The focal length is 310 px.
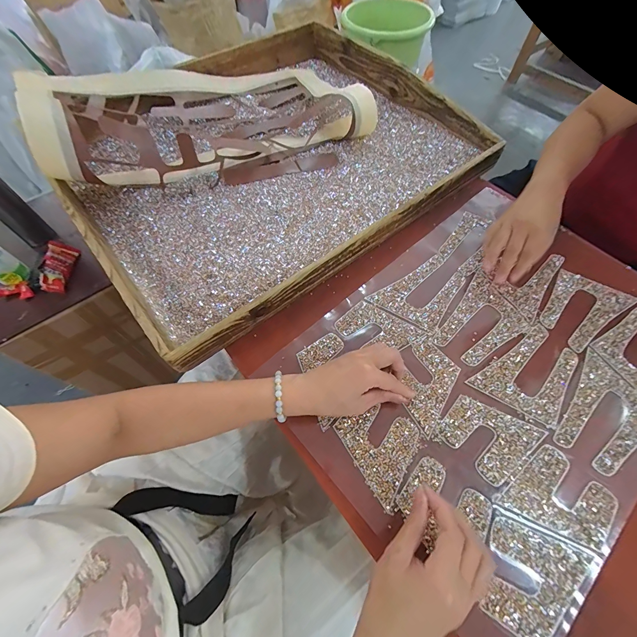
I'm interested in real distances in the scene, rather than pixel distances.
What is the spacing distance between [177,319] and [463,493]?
434mm

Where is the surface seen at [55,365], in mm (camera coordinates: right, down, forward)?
(-635, 113, 741)

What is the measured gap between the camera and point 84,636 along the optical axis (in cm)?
18.8

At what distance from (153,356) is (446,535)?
88.1 cm

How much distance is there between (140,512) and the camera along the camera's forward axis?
380 millimetres

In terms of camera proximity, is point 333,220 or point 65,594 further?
point 333,220

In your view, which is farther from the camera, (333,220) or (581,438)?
(333,220)

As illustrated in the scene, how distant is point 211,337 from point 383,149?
0.516 m

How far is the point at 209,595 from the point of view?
0.346 meters

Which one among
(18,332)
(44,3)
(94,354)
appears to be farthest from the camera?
(44,3)

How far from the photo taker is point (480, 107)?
215.5cm

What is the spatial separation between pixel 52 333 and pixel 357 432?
2.357 feet

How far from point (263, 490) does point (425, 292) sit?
46.5 centimetres

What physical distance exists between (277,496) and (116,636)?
42.4 cm

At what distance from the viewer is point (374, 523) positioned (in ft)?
1.119

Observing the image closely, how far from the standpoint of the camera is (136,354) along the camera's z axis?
0.870m

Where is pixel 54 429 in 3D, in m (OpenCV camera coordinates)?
(-0.232, 0.098, 0.270)

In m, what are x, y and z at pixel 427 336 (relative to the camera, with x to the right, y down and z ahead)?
(0.158, 0.026, 0.447)

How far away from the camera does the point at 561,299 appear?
47.1 centimetres

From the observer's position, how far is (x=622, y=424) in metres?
0.383

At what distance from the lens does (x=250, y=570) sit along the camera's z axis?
0.406 metres

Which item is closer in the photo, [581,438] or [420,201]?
[581,438]

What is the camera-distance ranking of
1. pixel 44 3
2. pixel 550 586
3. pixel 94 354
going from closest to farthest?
1. pixel 550 586
2. pixel 94 354
3. pixel 44 3
